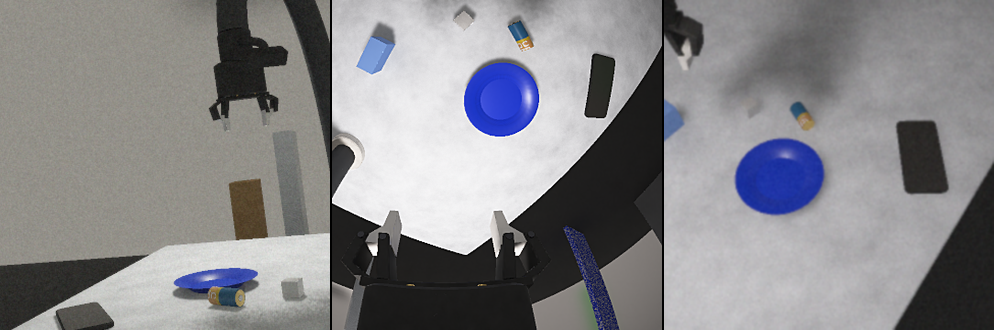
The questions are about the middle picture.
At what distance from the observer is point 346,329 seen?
2.420ft

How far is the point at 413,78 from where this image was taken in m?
0.294

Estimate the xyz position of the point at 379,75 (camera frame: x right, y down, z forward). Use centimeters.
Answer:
(-20.1, -16.5, 27.3)

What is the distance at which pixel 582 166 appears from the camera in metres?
1.499

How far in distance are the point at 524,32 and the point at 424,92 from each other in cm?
20.7

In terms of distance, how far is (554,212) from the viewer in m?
1.773

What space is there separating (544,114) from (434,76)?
231mm

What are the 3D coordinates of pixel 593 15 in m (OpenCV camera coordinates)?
(0.221, -0.293, 0.283)

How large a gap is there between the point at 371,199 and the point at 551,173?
0.482 meters

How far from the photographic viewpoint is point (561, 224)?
1934 mm

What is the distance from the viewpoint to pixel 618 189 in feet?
5.987

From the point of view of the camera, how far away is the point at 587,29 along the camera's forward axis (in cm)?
29.9

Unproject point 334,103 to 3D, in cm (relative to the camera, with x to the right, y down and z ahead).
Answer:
(-31.5, -12.8, 27.3)

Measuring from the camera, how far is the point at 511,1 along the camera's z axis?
0.824 feet

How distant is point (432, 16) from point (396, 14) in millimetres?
62

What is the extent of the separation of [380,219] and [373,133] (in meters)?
0.289

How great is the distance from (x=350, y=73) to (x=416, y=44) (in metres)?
0.139

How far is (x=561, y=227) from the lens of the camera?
77.95 inches
